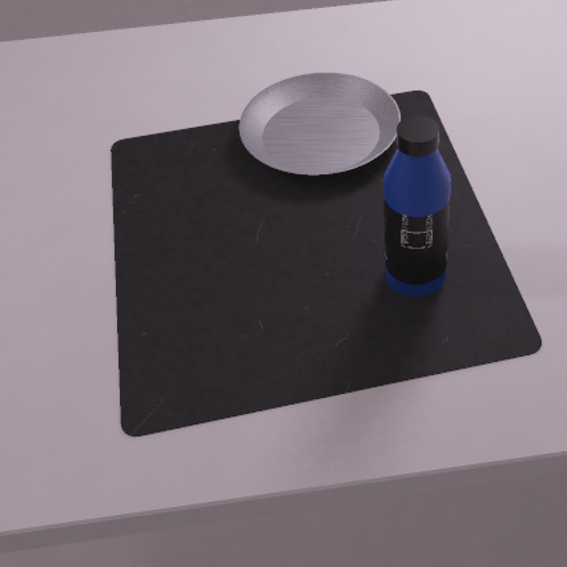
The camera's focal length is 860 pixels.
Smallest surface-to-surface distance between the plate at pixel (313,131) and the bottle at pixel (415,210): 0.097 m
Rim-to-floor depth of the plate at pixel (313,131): 0.016 m
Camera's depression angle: 49 degrees
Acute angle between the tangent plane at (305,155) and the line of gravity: 90 degrees
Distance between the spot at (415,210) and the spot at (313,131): 0.246 m
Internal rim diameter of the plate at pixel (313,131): 0.152 m
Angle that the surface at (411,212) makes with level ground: 90 degrees
